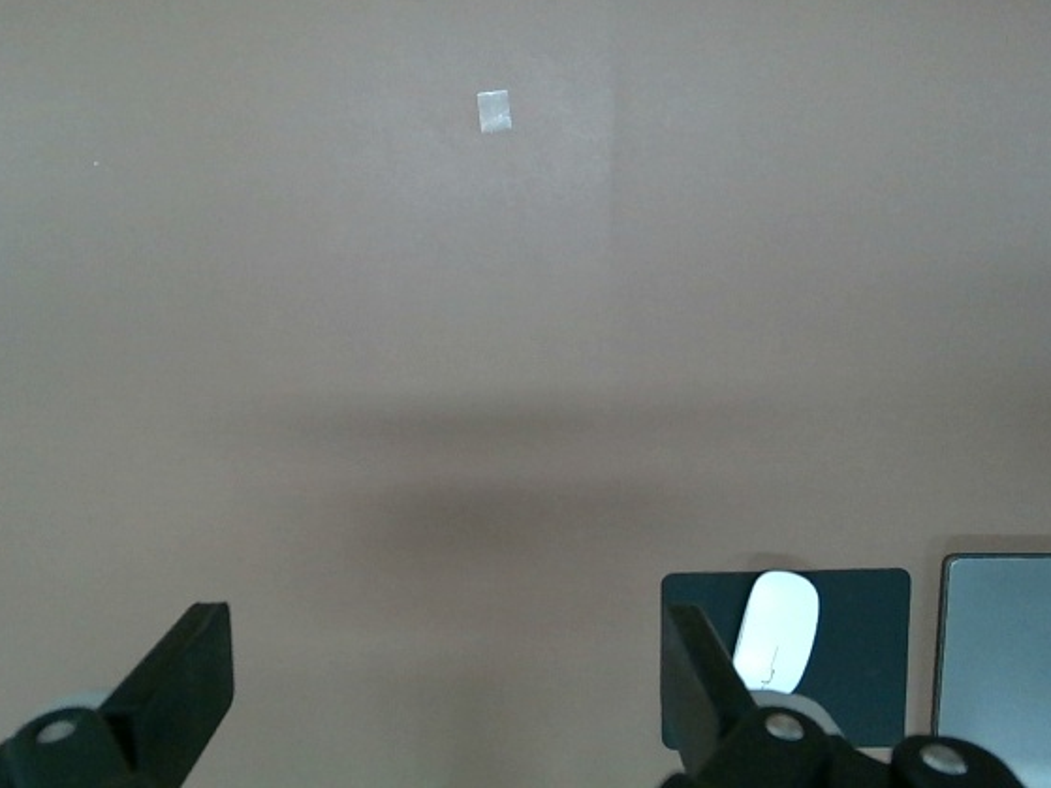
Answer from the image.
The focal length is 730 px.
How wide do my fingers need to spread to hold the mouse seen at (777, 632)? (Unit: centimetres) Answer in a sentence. The physical width of the mouse seen at (777, 632) comes out to 6 centimetres.
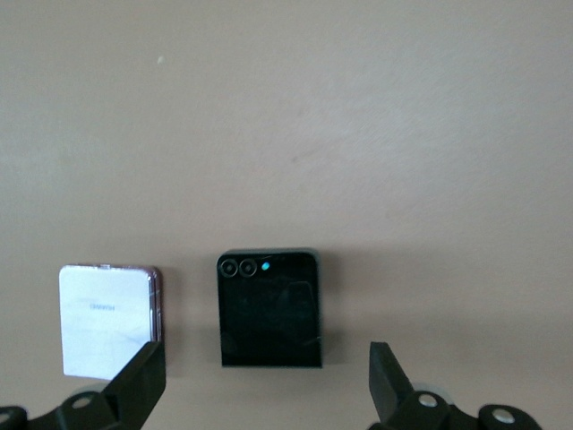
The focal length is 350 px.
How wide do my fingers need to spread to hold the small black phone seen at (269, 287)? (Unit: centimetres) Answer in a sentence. The physical width of the small black phone seen at (269, 287) comes out to 7 centimetres.
